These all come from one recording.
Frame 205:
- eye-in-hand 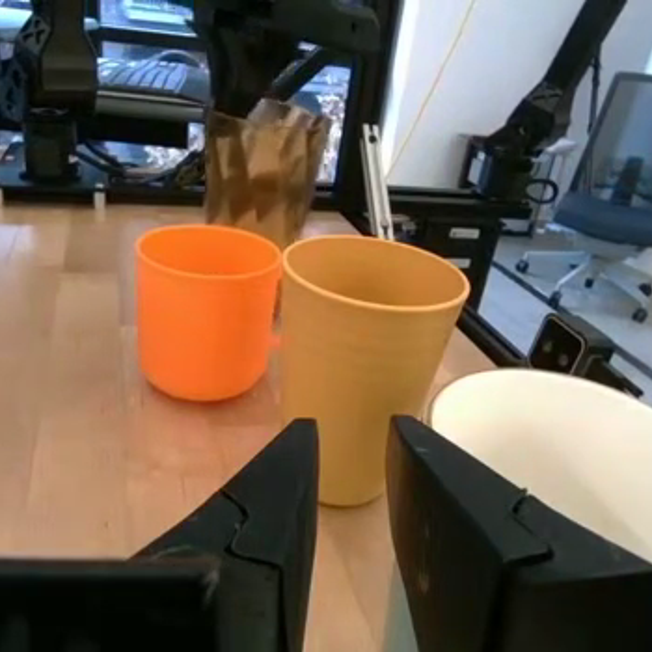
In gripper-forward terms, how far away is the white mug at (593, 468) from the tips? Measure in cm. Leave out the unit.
5.4
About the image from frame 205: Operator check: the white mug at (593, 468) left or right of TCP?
right
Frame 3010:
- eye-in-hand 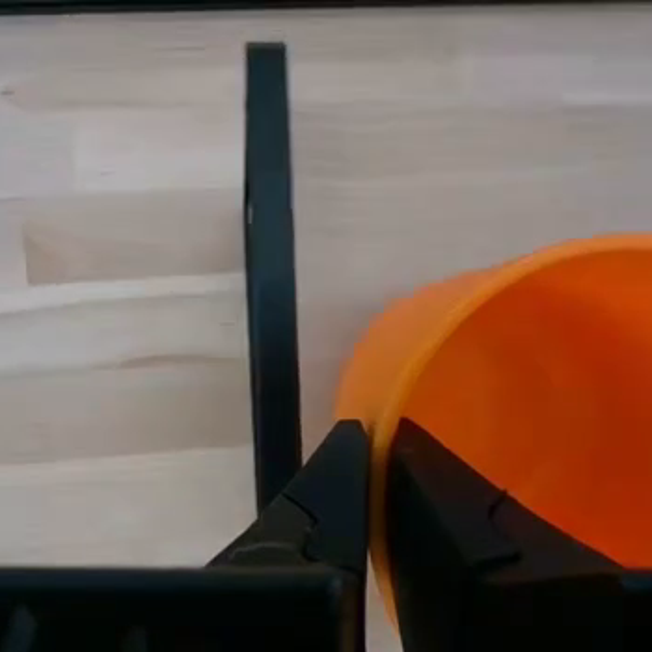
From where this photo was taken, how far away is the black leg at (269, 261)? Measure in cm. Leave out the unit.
15.2
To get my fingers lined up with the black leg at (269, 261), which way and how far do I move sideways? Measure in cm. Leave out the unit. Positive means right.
-1.8
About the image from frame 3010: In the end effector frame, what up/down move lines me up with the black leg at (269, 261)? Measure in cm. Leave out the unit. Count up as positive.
+2.2
